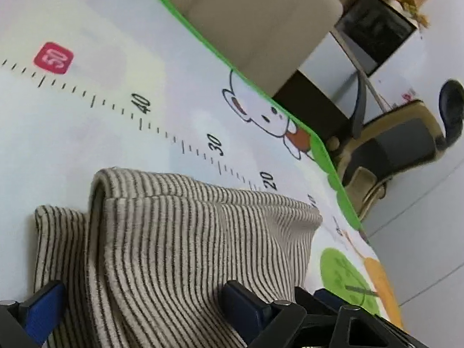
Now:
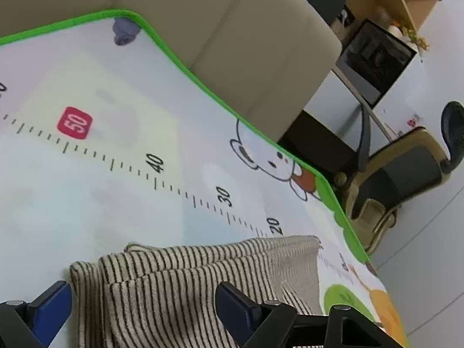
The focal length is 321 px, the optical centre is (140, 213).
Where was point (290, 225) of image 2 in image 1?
[284, 181]
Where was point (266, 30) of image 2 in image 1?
out of view
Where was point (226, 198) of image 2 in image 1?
[218, 147]
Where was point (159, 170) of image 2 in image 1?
[145, 111]
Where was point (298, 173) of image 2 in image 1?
[292, 130]
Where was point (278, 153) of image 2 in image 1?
[273, 109]
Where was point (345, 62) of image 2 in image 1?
[342, 30]
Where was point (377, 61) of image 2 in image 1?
[375, 32]
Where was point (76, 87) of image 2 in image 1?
[58, 23]
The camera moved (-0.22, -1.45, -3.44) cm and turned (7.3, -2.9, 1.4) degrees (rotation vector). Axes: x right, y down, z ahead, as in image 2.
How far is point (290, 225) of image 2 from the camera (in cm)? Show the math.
Same point in image 1: (284, 181)
Lens distortion: too large to triangulate
Depth by eye ≈ 44.9 cm
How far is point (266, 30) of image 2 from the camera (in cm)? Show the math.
Same point in image 1: out of view, so can't triangulate
Depth by eye ≈ 49.5 cm
